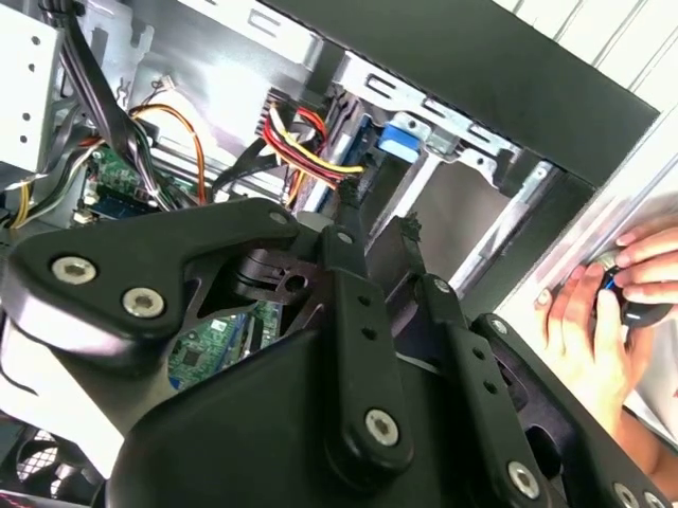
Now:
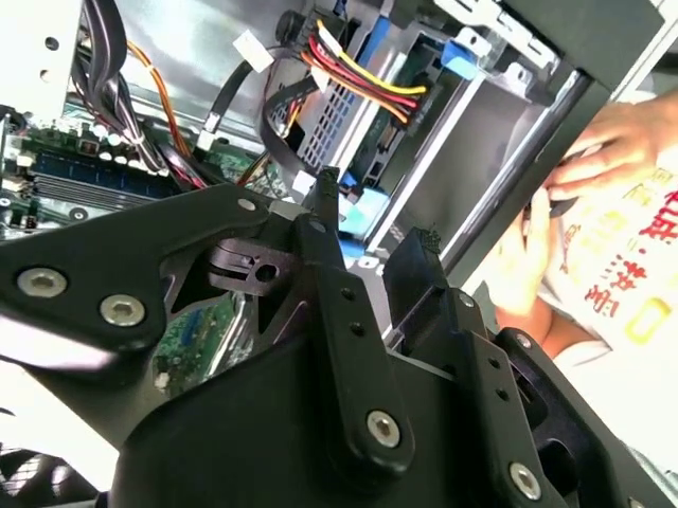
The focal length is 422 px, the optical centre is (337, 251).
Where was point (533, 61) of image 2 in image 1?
[481, 148]
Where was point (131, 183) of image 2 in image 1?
hidden
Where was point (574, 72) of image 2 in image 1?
[543, 162]
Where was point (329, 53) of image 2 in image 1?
[276, 132]
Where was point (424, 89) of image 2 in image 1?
[361, 169]
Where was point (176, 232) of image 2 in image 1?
on the gripper
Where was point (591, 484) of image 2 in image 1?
on the gripper
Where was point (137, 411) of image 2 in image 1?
on the gripper
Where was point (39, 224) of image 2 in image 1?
hidden
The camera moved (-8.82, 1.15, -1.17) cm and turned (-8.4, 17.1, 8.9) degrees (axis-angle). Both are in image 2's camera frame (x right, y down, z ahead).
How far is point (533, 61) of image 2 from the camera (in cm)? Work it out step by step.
In image 1: (481, 148)
Lens distortion: small
Corrected for the turn = (481, 148) rotated by (8.4, -17.1, -8.9) degrees = (332, 75)
Shift in x = 332 - 533 = -201 px
Pixels from centre = 332 - 337 = -5 px
Depth = (focal length * move right - pixels from centre * move ahead) / shift = (422 * (-8.82) - (-5) * (-1.17)) / (-201) = (-3722.04 - 5.85) / (-201) = -3727.89 / (-201) = 18.5 cm
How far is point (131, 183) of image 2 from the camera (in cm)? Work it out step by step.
In image 1: hidden, so can't triangulate
Depth by eye ~ 28.4 cm
